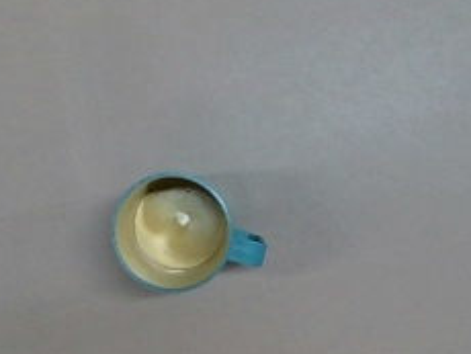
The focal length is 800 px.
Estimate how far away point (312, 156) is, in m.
0.614
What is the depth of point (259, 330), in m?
0.626
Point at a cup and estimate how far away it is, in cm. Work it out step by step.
Position in the image: (179, 232)
Opposite edges: (115, 252), (229, 213)
Apparent span = √((229 - 115)² + (252 - 213)²) = 120 px
Actual span ≈ 9.2 cm
Depth = focal length × actual span / apparent span = 800 × 9.2 / 120 = 61.3 cm
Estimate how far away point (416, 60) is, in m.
0.605
